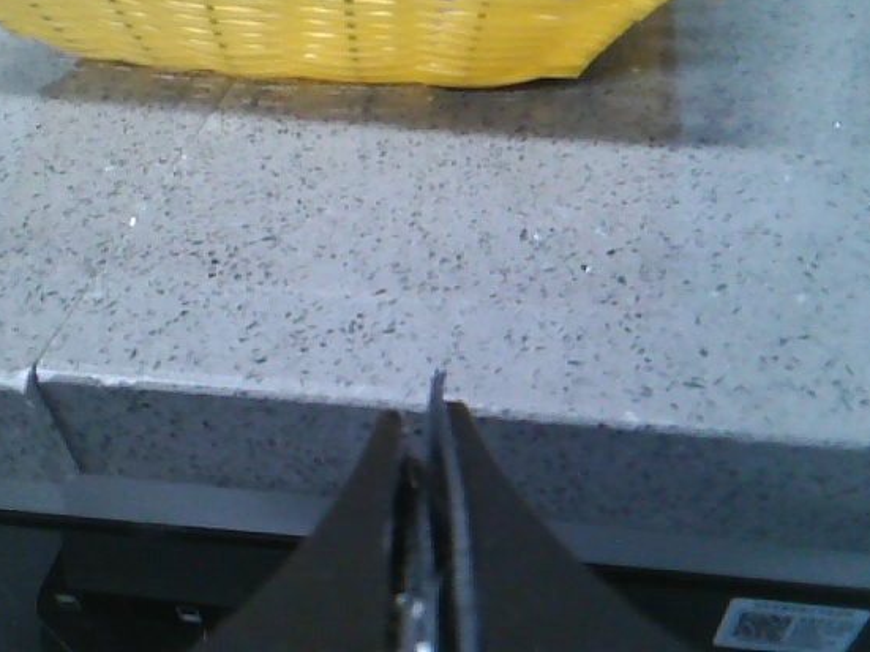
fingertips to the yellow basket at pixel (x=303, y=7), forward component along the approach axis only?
154 mm.
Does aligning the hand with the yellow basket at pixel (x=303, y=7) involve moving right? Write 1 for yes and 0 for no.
0
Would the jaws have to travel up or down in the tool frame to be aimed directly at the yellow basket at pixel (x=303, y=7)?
Up.
